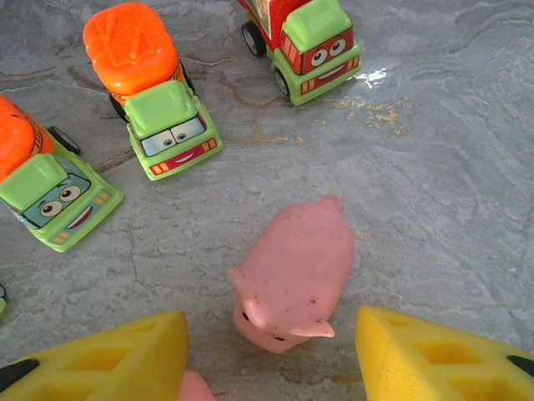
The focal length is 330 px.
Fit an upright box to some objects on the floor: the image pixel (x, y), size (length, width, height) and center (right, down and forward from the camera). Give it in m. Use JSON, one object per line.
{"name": "pink toy pig", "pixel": [288, 286], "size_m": [0.048, 0.030, 0.028], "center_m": [0.009, 0.022, 0.101]}

